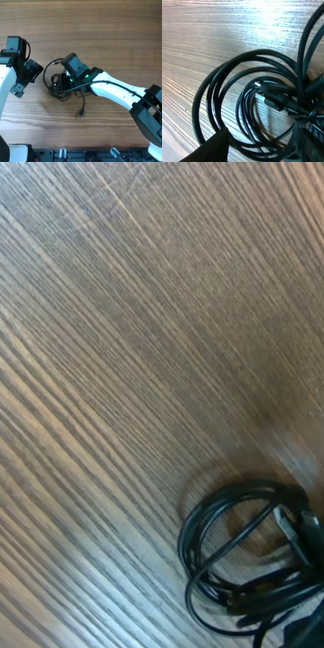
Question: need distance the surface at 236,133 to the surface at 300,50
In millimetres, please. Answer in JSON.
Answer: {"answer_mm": 133}

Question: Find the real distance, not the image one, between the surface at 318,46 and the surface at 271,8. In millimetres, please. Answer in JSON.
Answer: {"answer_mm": 57}

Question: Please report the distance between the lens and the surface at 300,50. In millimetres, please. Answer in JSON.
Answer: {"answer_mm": 98}

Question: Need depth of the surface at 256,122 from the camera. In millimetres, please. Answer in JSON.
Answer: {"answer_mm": 163}

